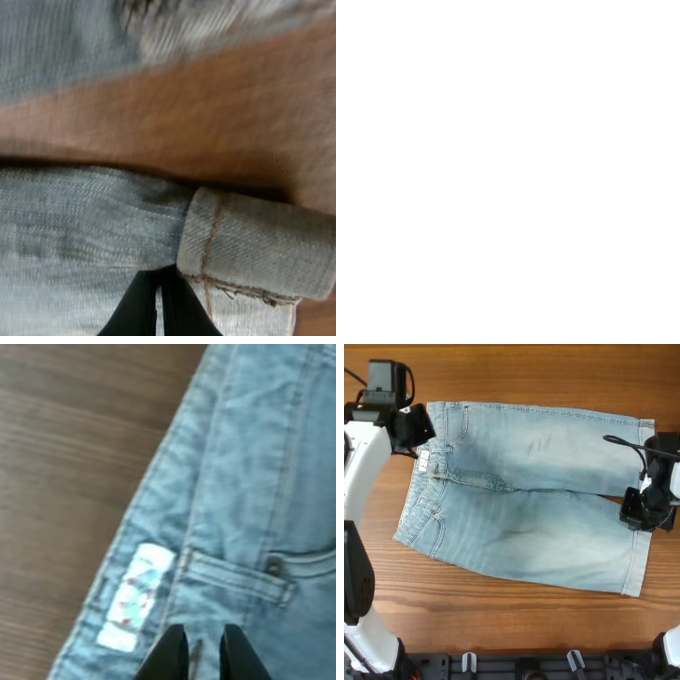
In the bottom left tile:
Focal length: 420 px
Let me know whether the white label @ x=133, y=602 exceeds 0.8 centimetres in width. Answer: yes
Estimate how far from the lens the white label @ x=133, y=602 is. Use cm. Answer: 19.3 centimetres
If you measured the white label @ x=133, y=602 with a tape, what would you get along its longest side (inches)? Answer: 2.1 inches
